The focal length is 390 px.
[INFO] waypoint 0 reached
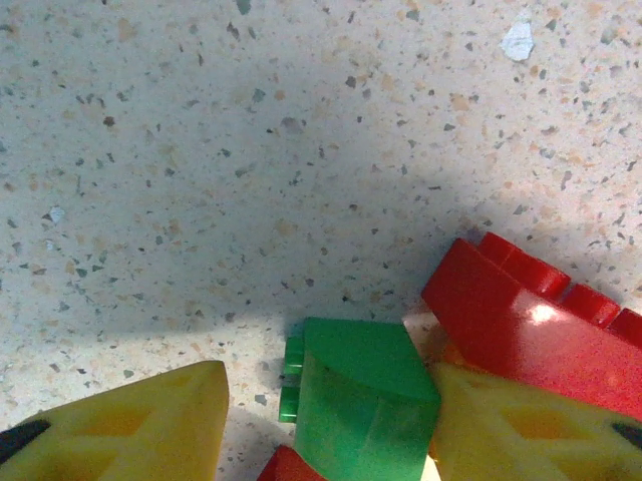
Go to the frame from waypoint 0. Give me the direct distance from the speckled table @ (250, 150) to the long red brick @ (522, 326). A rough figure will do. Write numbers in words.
Seventy-three millimetres

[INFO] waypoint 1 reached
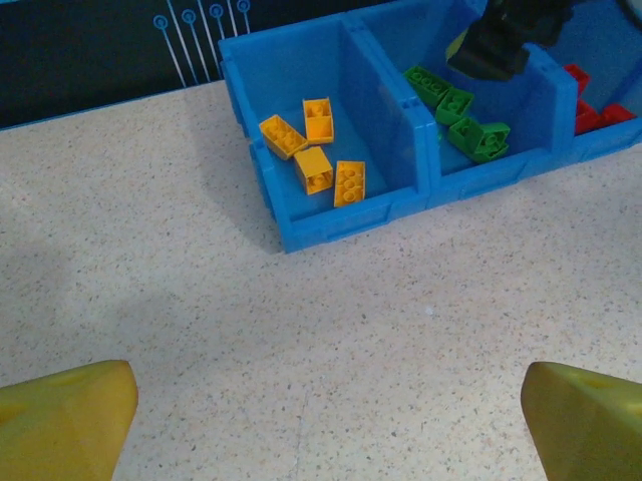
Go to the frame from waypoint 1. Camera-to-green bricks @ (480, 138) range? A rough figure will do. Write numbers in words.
Four hundred twenty-six millimetres

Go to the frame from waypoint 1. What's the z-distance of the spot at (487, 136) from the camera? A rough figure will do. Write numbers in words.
Four hundred twenty-seven millimetres

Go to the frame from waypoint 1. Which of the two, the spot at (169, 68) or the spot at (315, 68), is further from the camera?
The spot at (169, 68)

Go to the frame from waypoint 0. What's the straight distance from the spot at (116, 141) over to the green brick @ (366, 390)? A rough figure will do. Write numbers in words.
Eighty-one millimetres

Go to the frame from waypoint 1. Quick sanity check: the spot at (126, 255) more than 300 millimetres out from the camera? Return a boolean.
True

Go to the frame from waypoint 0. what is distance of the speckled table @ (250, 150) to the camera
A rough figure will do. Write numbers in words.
Ninety-four millimetres

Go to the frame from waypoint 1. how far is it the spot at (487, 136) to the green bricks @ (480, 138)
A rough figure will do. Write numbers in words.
Nine millimetres

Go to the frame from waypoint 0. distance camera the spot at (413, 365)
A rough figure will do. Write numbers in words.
Ninety-two millimetres

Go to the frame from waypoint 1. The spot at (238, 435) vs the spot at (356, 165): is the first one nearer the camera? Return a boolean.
True

